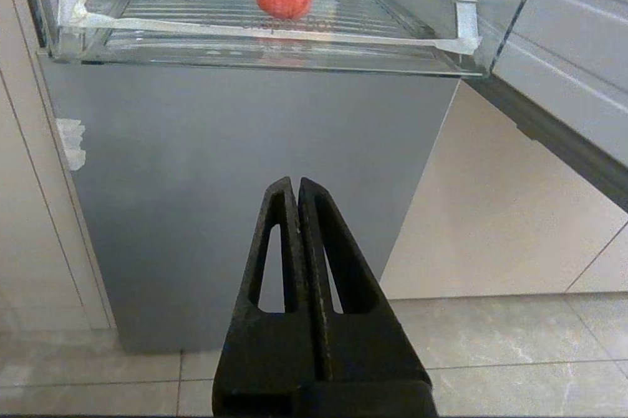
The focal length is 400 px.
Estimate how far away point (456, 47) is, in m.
0.443
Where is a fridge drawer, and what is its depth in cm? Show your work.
Position in the image: (184, 32)
Edge pixels: (42, 27), (511, 27)
Size in the image = 511 - 42 = 469 px
Actual size ≈ 47.0 cm
Depth = focal length * actual size / size in the image = 400 * 47.0 / 469 = 40.1 cm
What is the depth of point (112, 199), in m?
0.692
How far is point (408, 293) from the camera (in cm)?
115.3
